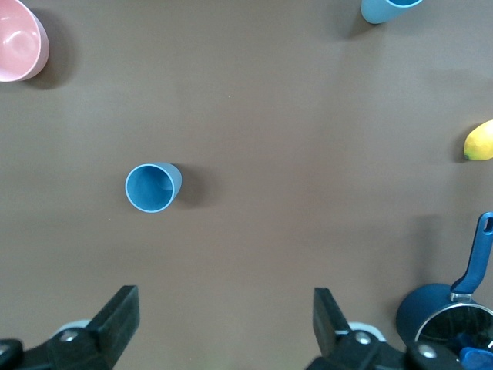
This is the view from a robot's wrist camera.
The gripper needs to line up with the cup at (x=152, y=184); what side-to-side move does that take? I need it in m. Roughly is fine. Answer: 0.17 m to the left
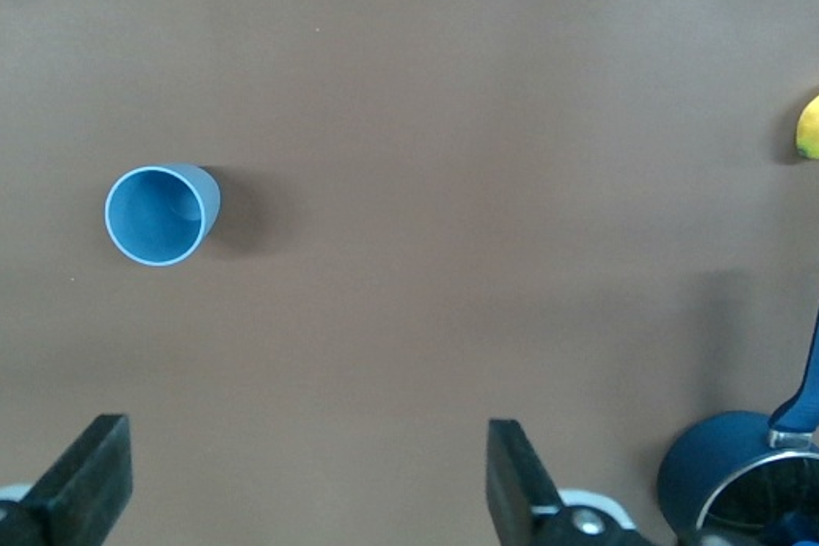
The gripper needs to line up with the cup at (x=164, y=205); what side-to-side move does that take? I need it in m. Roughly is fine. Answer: 0.16 m to the left
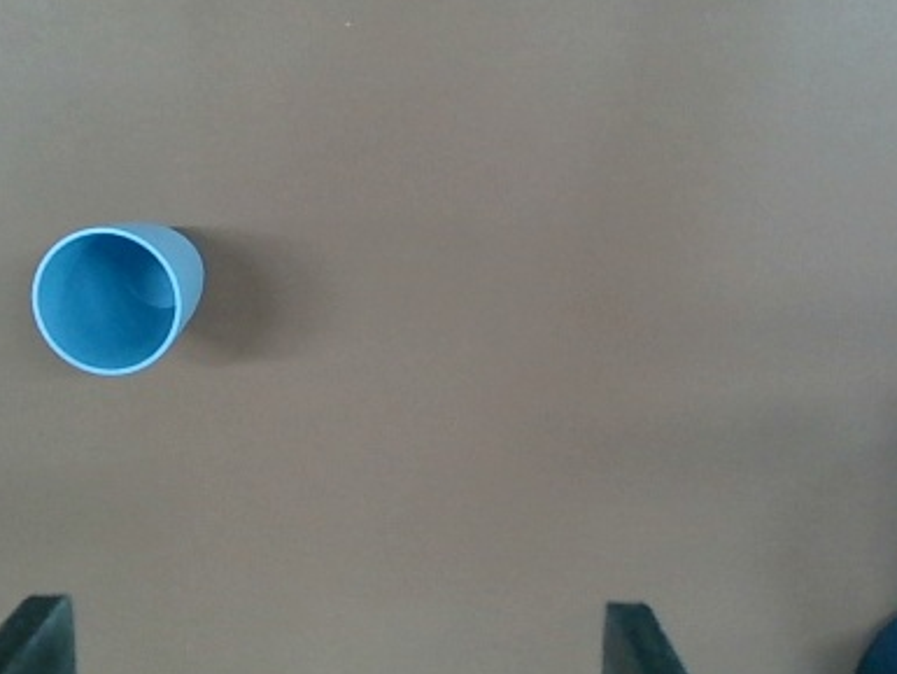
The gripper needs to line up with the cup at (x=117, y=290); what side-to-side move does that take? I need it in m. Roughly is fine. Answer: 0.17 m to the left
